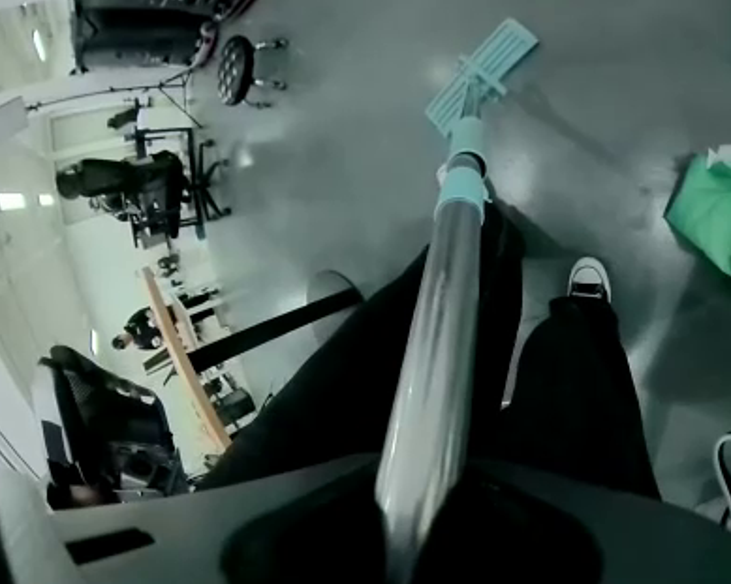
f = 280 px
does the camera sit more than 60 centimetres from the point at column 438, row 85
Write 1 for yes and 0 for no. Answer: 1
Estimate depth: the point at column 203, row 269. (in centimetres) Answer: 358 centimetres.
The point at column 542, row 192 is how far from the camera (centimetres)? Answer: 63 centimetres.
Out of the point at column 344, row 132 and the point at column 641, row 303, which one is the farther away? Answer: The point at column 344, row 132.
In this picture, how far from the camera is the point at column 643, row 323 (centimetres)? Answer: 50 centimetres.
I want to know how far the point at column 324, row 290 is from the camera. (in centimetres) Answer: 149 centimetres.
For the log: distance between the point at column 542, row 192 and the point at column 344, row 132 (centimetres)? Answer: 79 centimetres.
